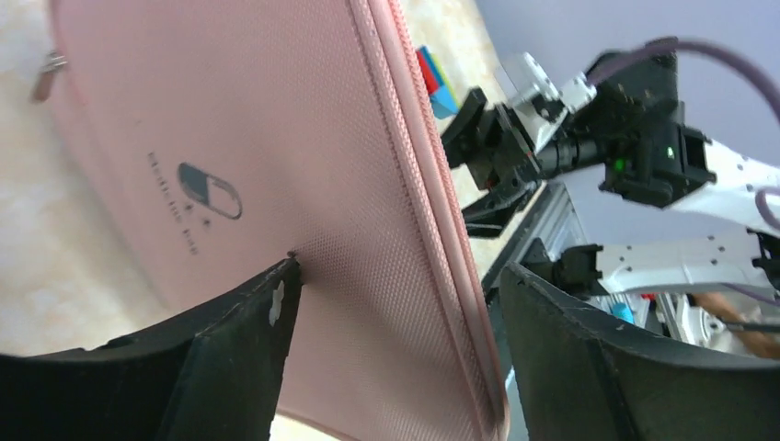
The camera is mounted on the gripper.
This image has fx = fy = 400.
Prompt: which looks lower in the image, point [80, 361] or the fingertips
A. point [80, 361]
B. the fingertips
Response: A.

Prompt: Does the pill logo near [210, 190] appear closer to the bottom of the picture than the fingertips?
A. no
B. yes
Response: A.

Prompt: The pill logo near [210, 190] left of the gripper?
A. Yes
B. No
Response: A.

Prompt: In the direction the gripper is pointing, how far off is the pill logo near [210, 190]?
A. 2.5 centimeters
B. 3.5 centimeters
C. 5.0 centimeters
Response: B.

